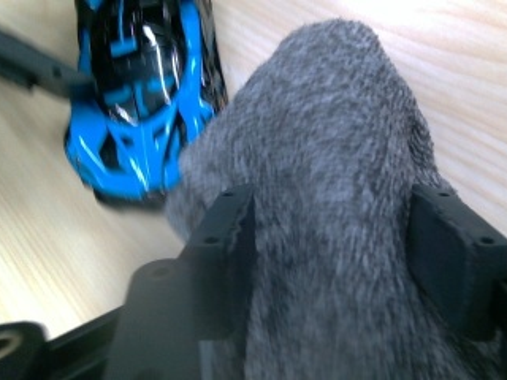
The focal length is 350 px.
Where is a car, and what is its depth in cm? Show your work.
Location: (149, 62)
Edge pixels: (65, 138), (214, 35)
Span in the image = sqrt((214 - 65)^2 + (138 - 35)^2) = 181 px
Actual span: about 8.1 cm
Depth = focal length * actual span / span in the image = 350 * 8.1 / 181 = 15.7 cm
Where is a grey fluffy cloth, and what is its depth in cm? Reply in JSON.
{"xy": [317, 136], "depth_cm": 9.5}
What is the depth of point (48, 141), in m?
0.178
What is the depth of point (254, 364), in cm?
8.4
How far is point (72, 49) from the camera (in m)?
0.205
